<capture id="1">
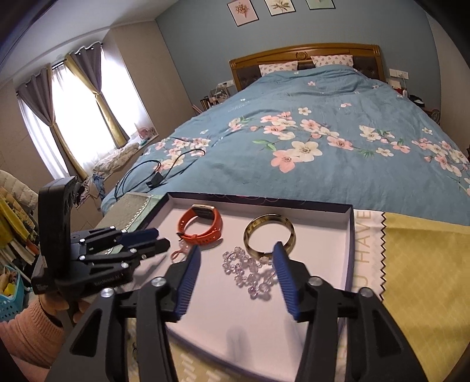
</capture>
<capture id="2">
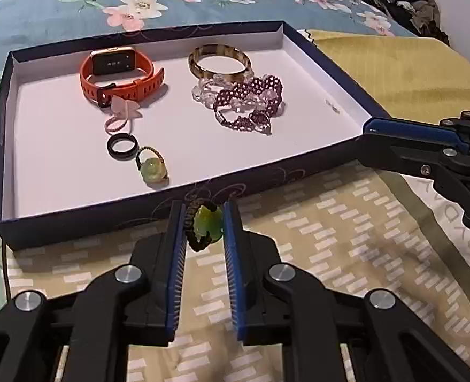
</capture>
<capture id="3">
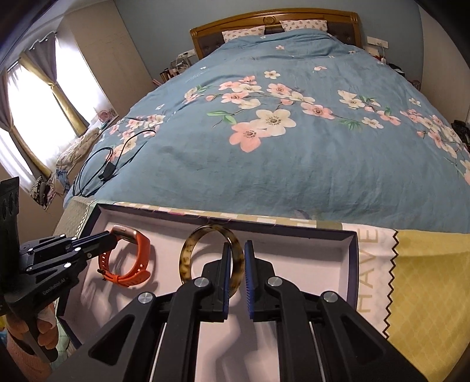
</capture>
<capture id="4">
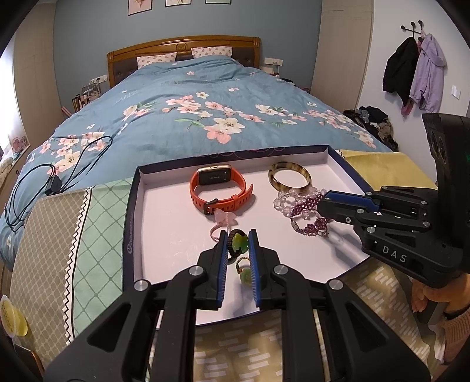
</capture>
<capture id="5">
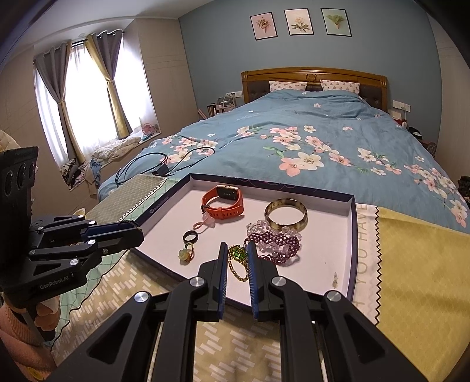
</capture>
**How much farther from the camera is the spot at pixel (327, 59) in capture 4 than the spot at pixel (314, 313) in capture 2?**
156.0 cm

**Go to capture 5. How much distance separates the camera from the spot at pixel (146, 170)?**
~71.7 cm

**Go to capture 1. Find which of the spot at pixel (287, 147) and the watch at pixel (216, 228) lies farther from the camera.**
the spot at pixel (287, 147)

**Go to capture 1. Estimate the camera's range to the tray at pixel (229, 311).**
~16.1 cm

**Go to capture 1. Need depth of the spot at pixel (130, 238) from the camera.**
~20.4 cm

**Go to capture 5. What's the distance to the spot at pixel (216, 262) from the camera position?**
~9.9 cm

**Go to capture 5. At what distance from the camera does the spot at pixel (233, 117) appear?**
~120.4 cm

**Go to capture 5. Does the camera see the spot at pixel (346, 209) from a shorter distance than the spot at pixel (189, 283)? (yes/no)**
no

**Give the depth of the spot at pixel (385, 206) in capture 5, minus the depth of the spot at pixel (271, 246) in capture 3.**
18.1 cm

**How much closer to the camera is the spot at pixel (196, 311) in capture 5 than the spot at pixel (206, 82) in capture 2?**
20.9 cm

